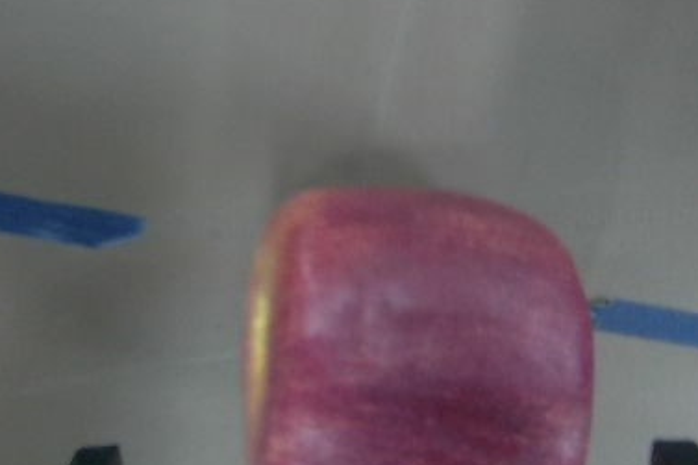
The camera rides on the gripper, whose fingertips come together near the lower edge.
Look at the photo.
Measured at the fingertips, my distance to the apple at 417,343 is 24 mm.
